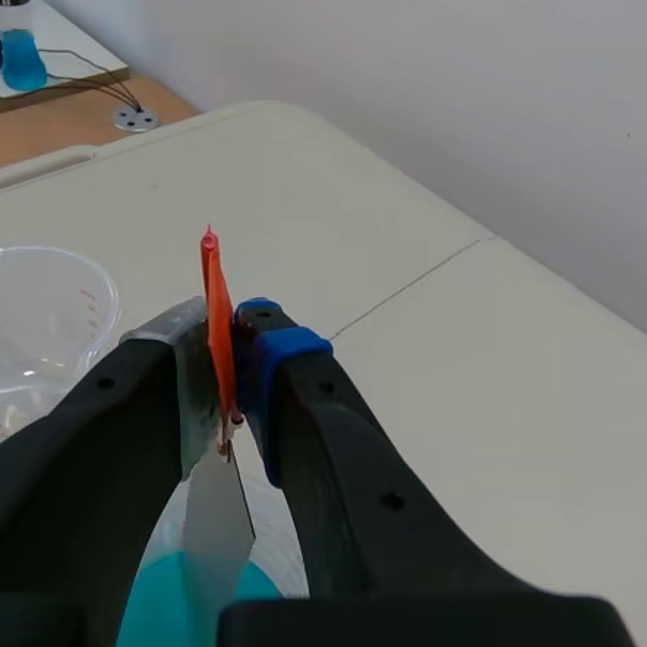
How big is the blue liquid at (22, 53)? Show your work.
Actual size ≈ 9.0 cm
Opposite edges: (22, 29), (24, 89)
Apparent size = √((24 − 22)² + (89 − 29)²) = 60 px
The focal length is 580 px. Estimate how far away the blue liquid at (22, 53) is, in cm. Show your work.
Depth = focal length × actual size / apparent size = 580 × 9.0 / 60 = 87.0 cm
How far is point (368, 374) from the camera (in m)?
0.371
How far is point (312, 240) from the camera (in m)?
0.452
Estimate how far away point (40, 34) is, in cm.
105.5
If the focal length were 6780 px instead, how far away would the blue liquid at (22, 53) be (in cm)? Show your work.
Depth = focal length × actual size / apparent size = 6780 × 9.0 / 60 = 1017.0 cm
